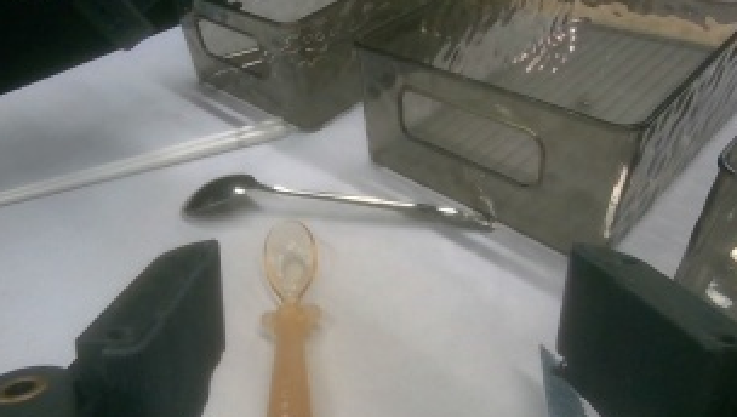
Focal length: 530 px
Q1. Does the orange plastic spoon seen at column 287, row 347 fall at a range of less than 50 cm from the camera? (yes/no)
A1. yes

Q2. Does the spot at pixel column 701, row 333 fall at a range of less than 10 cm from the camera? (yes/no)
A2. yes

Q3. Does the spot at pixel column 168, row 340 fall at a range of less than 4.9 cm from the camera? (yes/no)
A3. no

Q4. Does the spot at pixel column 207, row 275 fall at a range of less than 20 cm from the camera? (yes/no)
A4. yes

